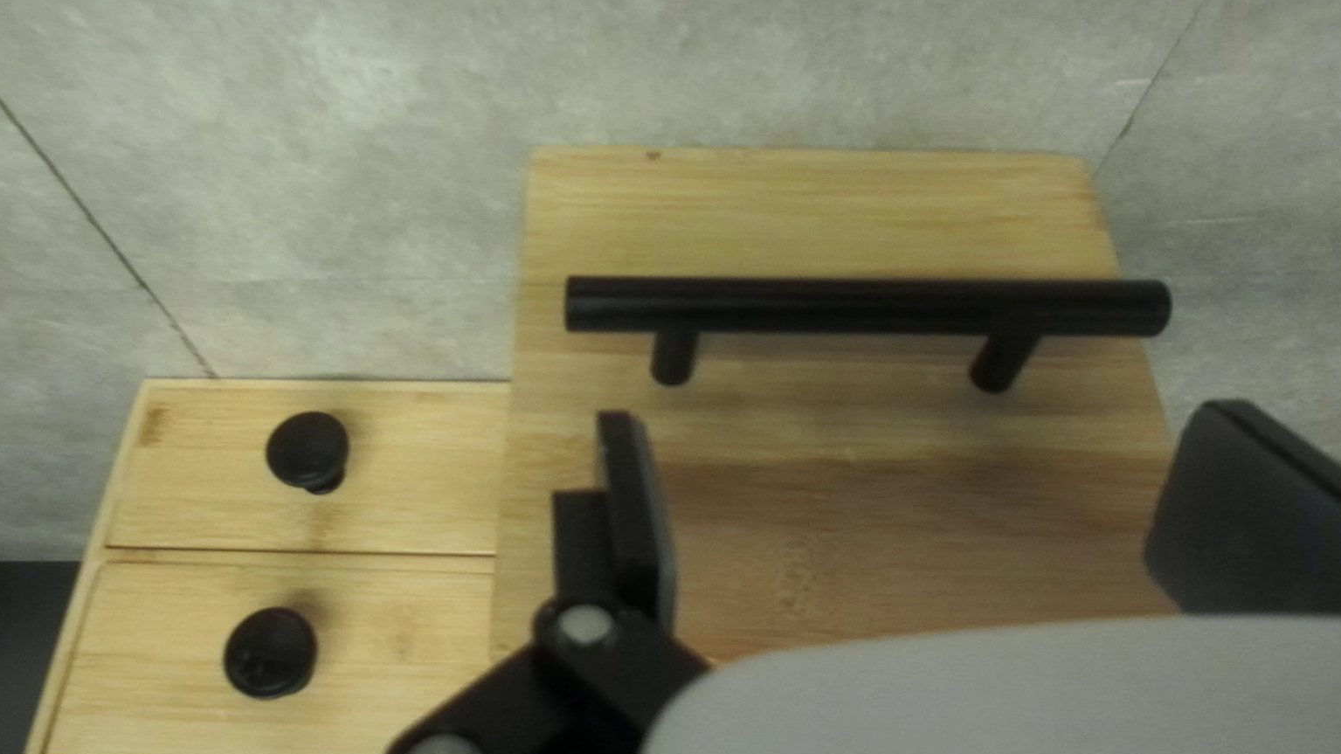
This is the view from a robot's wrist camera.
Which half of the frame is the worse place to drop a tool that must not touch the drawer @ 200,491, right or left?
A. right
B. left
B. left
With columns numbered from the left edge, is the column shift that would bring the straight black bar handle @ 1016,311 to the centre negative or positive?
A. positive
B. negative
B. negative
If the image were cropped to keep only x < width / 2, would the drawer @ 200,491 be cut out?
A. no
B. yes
A. no
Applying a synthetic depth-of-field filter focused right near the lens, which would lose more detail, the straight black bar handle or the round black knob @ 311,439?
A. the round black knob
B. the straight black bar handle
A. the round black knob
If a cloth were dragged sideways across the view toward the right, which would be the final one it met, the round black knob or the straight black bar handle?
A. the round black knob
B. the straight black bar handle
B. the straight black bar handle
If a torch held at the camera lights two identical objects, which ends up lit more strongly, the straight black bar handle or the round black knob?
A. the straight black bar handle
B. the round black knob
A. the straight black bar handle
